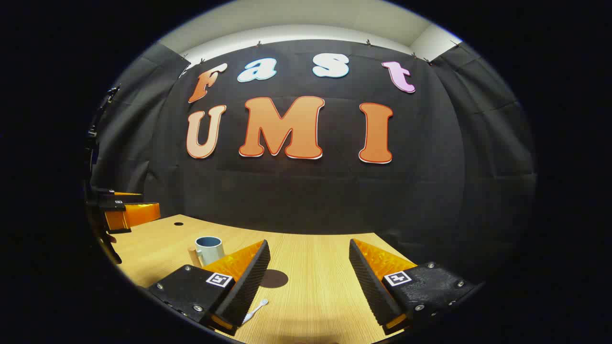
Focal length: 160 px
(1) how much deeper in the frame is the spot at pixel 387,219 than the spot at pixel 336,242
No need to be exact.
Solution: 8 cm.
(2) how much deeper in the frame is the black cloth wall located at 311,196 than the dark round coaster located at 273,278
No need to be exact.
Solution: 33 cm.
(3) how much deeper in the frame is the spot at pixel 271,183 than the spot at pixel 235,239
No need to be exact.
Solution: 14 cm.
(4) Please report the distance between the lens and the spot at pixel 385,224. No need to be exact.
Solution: 59 cm.
